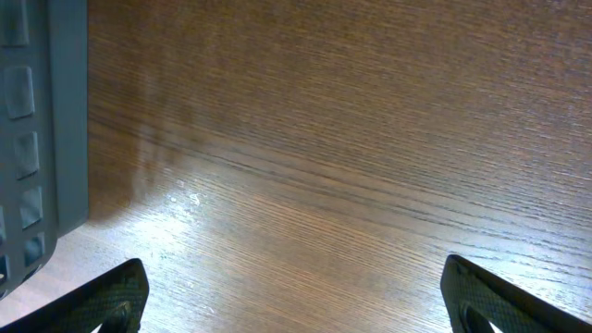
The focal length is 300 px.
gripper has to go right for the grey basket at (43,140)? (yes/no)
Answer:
no
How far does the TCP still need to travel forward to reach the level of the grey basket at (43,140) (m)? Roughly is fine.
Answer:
about 0.09 m
